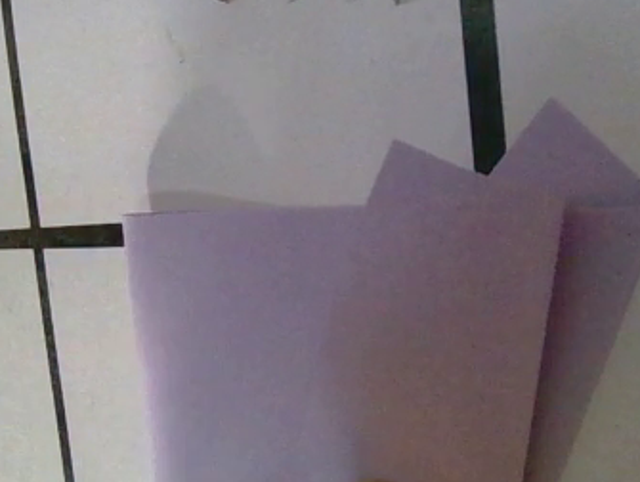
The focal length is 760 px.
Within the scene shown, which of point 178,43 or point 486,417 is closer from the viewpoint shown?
point 486,417

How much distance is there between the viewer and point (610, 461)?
72 mm

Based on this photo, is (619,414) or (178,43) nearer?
(619,414)

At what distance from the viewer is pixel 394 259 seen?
85 millimetres

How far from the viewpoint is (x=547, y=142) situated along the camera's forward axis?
7.2cm

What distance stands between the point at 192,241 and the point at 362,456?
0.127 ft

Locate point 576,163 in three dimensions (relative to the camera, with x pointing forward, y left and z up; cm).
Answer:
(7.1, -2.4, 0.7)

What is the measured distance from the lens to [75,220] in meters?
0.135

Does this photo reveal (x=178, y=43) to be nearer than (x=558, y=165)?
No

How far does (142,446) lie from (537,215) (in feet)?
0.281

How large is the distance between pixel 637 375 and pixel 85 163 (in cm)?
9.6

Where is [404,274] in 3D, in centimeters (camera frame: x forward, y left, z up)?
(8.4, -0.9, -0.4)

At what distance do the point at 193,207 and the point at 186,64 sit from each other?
2.0cm

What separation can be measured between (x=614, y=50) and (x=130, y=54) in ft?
0.248

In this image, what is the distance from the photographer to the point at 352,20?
0.087 m

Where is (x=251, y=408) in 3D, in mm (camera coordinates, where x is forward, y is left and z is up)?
(105, 10, -23)

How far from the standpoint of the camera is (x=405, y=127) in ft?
0.274

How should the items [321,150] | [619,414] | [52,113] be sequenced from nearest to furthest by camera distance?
1. [619,414]
2. [321,150]
3. [52,113]

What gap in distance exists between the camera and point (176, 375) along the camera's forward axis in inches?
4.56

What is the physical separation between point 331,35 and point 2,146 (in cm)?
8.9

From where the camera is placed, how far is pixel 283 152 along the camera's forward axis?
0.318 ft

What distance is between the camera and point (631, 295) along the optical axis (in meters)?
0.069

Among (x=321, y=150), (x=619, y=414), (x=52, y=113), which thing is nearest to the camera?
(x=619, y=414)
